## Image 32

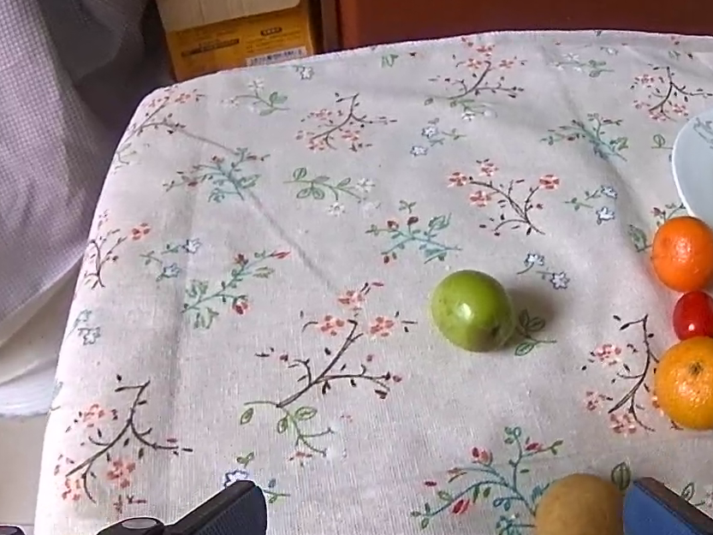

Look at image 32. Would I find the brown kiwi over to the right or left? right
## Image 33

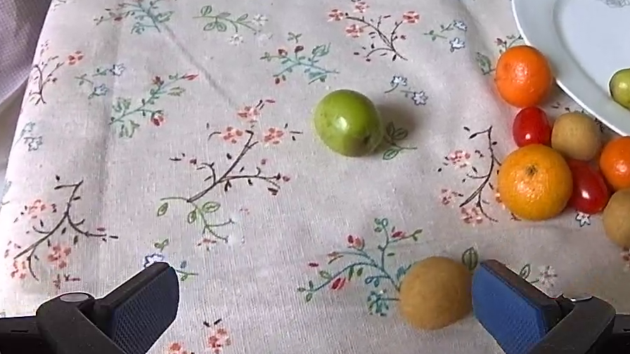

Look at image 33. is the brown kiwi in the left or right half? right
